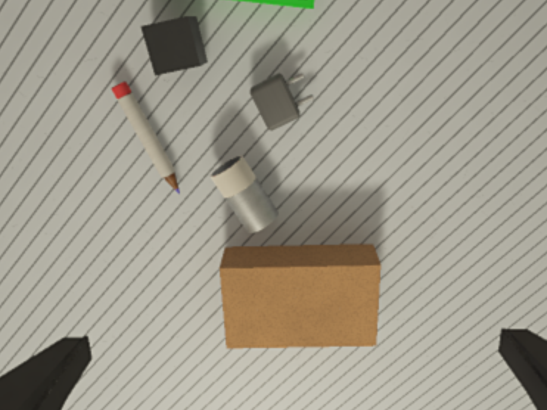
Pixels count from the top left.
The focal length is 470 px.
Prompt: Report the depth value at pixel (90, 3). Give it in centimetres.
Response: 37.6 centimetres.

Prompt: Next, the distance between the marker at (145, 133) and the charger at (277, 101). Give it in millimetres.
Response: 116 millimetres.

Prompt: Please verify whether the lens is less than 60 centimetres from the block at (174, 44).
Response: Yes.

